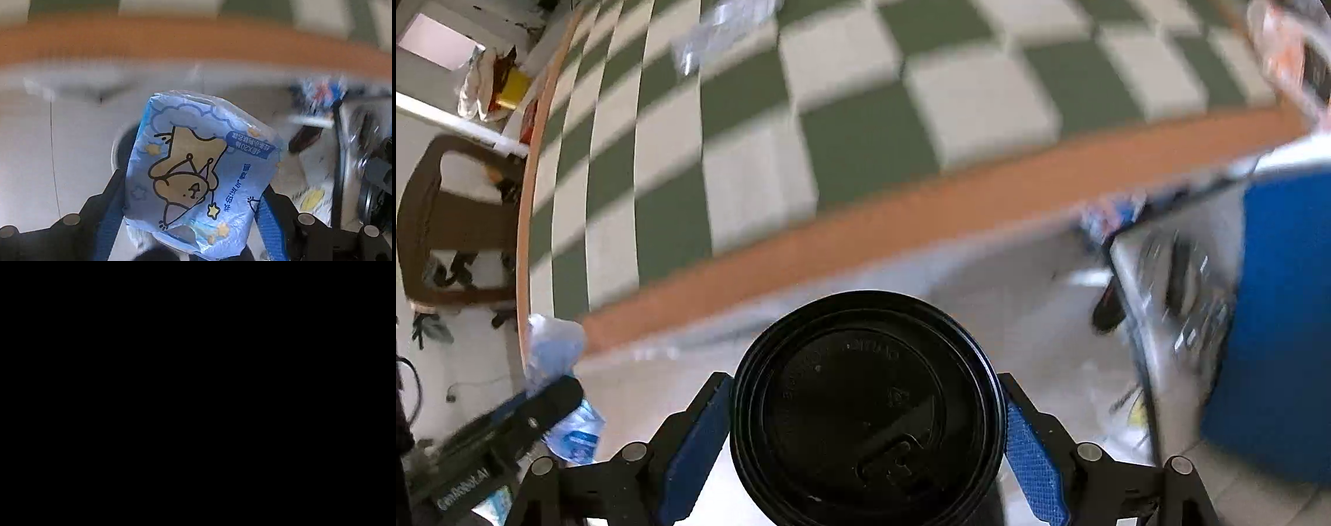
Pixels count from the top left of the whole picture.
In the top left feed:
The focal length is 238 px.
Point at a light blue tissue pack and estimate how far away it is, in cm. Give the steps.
Location: (197, 177)
Edges: (131, 151), (261, 195)
Span in the image = √((261 − 131)² + (195 − 151)²) = 137 px
True span ≈ 6.2 cm
Distance from the camera = focal length × true span ÷ span in the image = 238 × 6.2 ÷ 137 = 10.8 cm
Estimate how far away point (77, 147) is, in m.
0.84
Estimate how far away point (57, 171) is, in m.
0.82
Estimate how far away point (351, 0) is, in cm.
22.8
